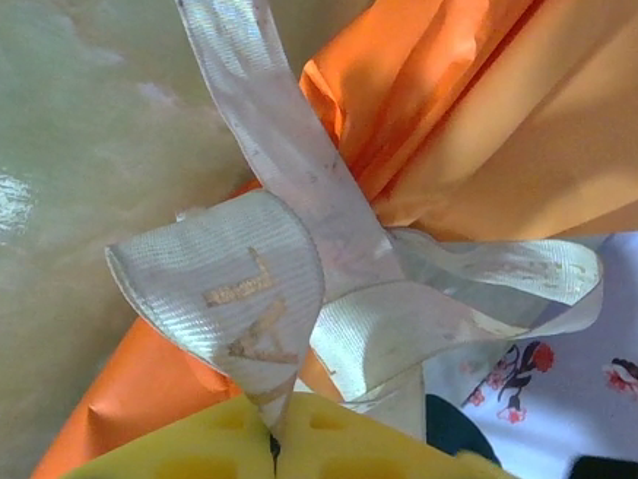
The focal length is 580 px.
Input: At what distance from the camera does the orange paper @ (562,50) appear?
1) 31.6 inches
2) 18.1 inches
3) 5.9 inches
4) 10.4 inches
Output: 3
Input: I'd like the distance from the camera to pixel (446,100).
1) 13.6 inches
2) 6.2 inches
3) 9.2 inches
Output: 2
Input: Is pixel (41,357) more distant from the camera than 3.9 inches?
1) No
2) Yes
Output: 2
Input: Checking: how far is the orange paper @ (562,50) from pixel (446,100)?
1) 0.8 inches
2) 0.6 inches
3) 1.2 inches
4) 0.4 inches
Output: 3
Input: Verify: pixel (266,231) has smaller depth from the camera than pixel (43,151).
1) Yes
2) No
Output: 1
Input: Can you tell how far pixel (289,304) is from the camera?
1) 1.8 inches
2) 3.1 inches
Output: 2
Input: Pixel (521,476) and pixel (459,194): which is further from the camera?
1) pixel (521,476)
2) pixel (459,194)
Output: 1
